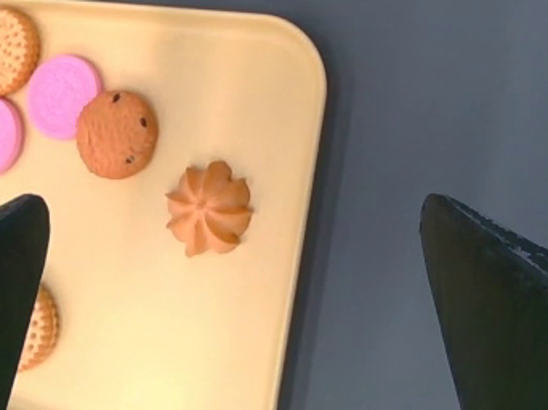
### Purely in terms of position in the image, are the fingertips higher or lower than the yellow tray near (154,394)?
In the image, the fingertips appear higher than the yellow tray near (154,394).

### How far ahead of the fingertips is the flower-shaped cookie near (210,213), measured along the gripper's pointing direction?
0.073 meters along the approach axis.

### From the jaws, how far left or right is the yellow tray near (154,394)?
Maybe 0.041 meters to the left.

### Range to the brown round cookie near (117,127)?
Roughly 0.305 meters from the viewpoint.

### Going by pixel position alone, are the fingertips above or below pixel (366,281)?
In the image, the fingertips are above pixel (366,281).

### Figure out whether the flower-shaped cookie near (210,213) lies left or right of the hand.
Left, I think.

